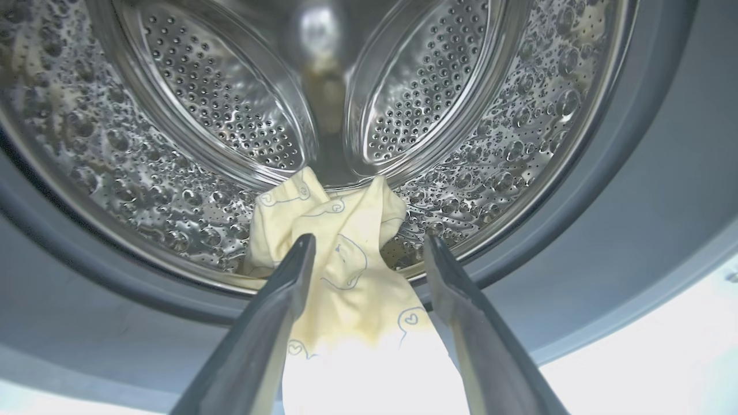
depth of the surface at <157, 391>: 0.16 m
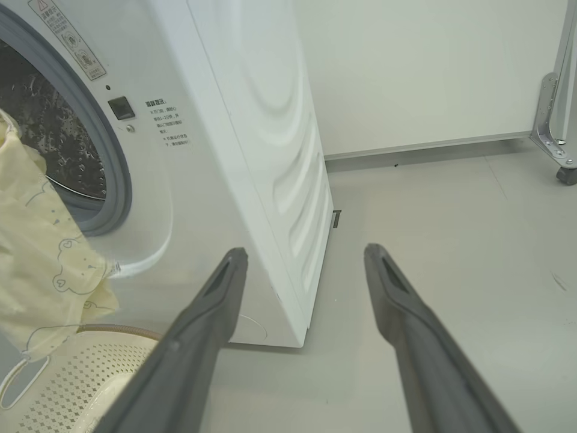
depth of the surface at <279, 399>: 0.51 m
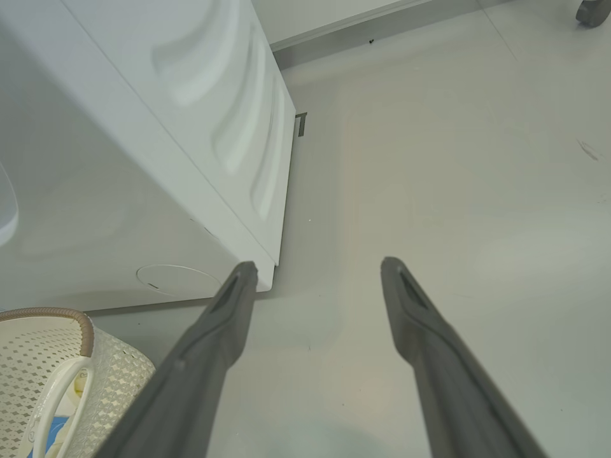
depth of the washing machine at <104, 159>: 0.27 m
